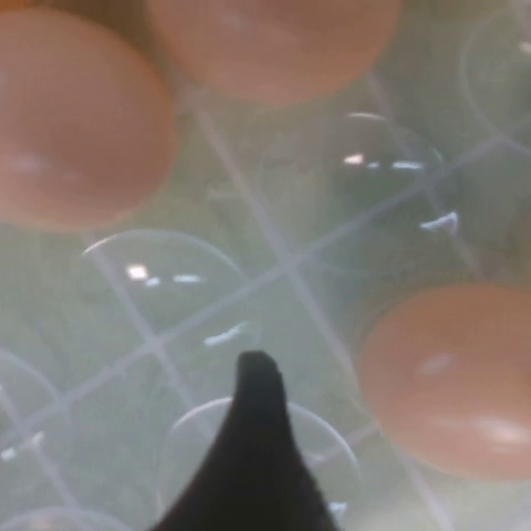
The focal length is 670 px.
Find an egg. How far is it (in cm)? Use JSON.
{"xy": [451, 377], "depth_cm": 14.2}
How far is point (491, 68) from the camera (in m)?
0.168
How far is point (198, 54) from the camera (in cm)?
13.9
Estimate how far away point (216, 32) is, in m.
0.134
